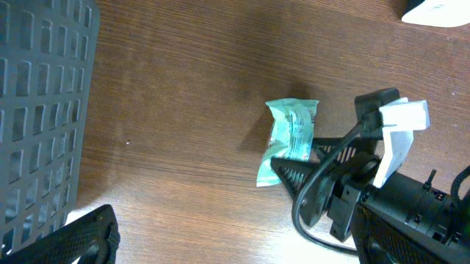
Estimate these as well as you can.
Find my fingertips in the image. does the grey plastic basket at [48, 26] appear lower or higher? higher
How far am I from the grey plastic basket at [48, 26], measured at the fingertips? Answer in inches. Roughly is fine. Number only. 10
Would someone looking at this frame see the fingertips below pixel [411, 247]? no
